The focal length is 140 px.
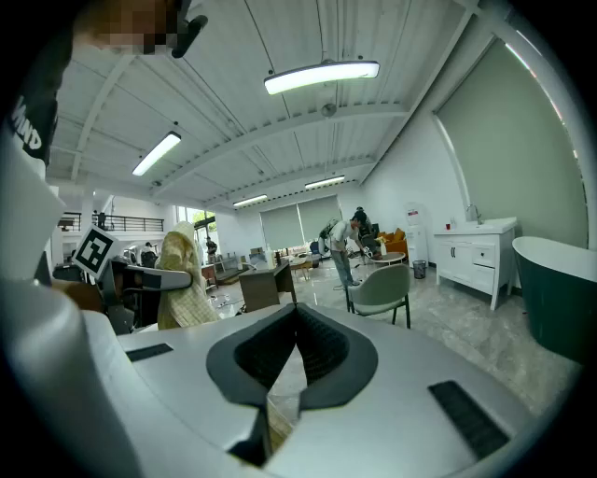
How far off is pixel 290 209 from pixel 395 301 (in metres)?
4.481

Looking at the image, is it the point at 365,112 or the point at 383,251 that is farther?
the point at 383,251

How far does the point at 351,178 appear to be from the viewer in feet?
15.356

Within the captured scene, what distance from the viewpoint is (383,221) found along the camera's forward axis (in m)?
3.982

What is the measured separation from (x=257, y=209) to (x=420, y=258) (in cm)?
494.8

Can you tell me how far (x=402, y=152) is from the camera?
231.2 centimetres

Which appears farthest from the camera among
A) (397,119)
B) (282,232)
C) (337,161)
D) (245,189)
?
(282,232)

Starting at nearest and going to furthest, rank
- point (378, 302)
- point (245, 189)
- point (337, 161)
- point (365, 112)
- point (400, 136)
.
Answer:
point (378, 302) → point (365, 112) → point (400, 136) → point (337, 161) → point (245, 189)

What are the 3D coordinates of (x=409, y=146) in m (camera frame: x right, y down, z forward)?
(2.135, -1.743, 2.019)

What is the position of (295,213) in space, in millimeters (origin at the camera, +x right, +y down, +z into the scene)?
(-135, -823, 4930)

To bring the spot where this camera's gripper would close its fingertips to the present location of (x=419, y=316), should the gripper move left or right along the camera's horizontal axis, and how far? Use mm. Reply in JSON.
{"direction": "right", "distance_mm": 1308}

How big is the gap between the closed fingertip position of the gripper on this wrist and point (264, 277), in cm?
156.0

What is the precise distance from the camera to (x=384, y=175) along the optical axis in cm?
331.8

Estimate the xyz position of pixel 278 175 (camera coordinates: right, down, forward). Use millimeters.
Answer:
(-581, -1709, 3772)

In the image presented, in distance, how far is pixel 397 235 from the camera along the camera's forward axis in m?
3.107

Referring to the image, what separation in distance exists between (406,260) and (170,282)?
3.883 m

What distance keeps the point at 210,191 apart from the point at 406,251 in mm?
5496

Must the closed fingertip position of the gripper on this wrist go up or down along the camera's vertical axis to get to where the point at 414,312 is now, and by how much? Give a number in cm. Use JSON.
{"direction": "down", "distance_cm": 80.3}

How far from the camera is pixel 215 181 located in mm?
3234

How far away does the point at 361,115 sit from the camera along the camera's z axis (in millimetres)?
1640

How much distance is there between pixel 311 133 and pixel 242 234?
13.357 feet

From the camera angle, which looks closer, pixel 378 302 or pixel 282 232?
pixel 378 302

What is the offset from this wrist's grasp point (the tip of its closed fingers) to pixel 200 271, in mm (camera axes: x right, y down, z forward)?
(-160, 5, 100)

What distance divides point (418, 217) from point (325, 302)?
236.9 cm

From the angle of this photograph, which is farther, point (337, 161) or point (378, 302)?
point (337, 161)

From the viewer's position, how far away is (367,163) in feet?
11.166

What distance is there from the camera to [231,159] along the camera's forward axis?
2537 millimetres
